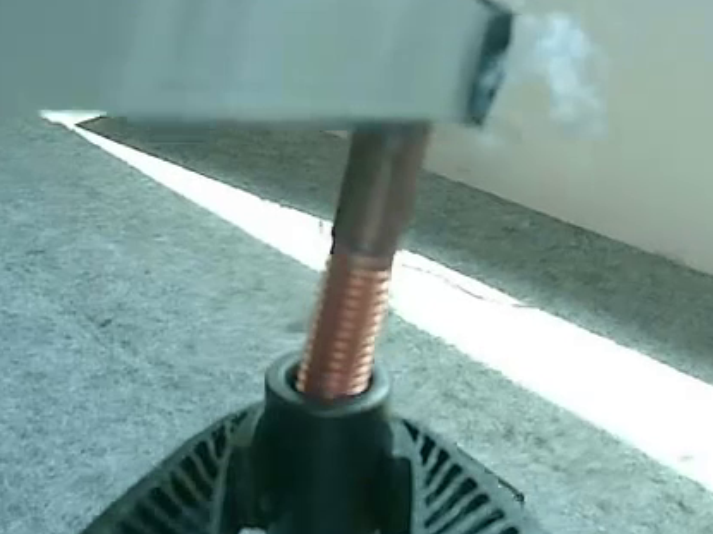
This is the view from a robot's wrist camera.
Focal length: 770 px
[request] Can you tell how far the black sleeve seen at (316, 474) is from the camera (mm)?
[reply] About 111 mm.
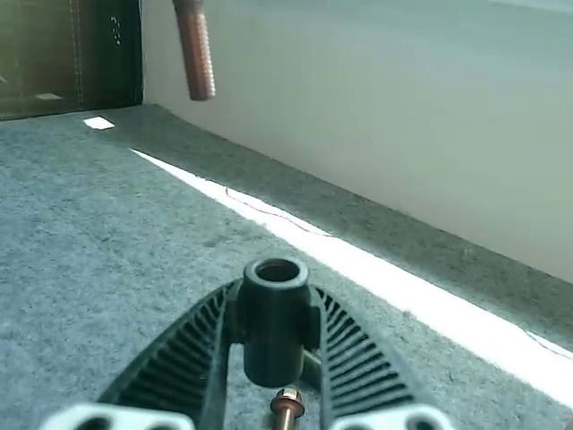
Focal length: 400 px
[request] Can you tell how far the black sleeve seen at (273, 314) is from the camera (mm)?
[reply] About 107 mm.
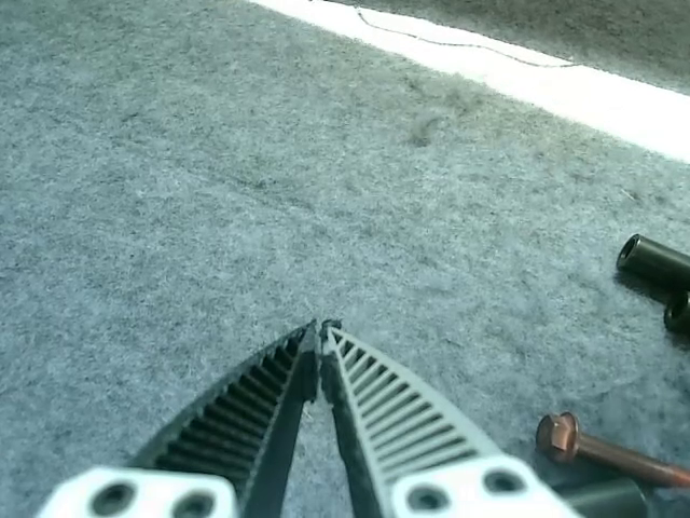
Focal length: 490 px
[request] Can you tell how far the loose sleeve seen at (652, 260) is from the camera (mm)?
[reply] About 225 mm.
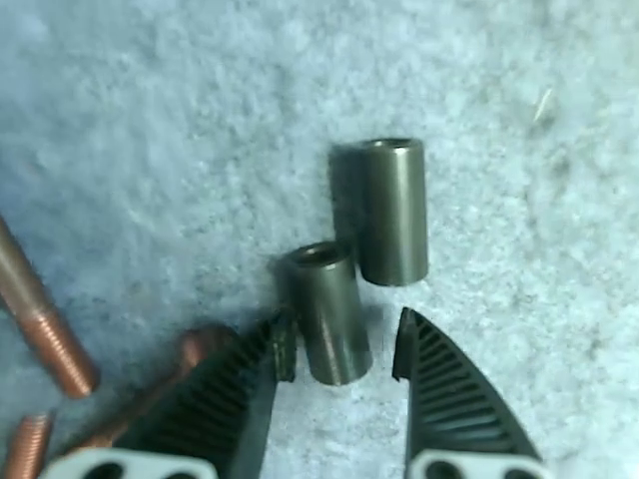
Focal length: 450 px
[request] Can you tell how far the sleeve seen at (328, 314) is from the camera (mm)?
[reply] About 112 mm.
